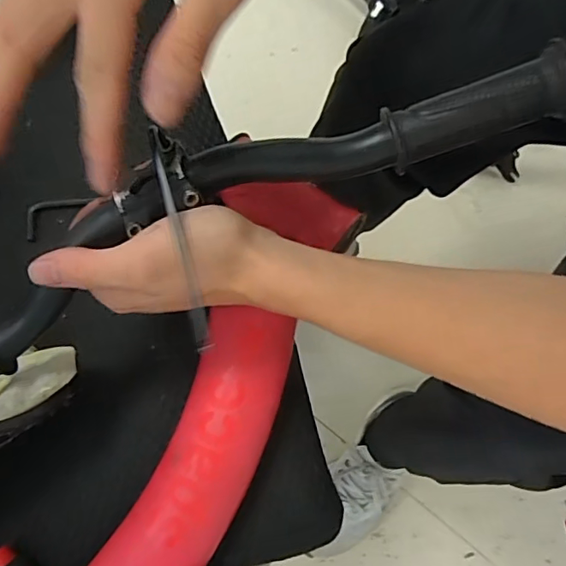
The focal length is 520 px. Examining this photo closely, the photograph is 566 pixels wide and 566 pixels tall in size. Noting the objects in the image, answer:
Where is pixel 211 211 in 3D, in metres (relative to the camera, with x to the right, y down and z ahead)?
(-0.035, -0.033, 0.252)

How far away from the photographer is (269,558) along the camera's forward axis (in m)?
0.343

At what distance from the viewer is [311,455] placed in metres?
0.352

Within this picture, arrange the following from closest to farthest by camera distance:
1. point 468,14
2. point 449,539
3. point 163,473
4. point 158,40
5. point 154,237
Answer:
point 158,40
point 154,237
point 163,473
point 468,14
point 449,539

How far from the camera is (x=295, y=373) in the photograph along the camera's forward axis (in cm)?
34.8

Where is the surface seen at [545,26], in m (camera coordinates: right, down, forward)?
(0.165, -0.160, 0.360)

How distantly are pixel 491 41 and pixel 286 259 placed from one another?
219 mm

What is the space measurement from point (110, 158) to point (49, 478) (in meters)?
0.242

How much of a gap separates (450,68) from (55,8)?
0.254 m

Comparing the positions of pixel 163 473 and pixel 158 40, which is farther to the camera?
pixel 163 473

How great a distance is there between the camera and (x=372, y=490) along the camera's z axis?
695 mm

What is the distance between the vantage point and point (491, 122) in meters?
0.268

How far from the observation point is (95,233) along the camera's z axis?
264 mm

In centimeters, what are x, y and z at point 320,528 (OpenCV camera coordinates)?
(2.6, 17.1, 35.1)

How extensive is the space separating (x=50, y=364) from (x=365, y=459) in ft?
1.583

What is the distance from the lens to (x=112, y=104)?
21.3cm

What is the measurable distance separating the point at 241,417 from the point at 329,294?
4.56 inches

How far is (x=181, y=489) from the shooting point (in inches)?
12.11

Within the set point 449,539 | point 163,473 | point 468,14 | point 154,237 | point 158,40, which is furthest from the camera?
point 449,539

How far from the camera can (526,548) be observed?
75.6 centimetres

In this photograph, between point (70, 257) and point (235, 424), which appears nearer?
point (70, 257)

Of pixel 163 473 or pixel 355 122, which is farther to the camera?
pixel 355 122

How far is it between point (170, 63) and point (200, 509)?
0.791ft
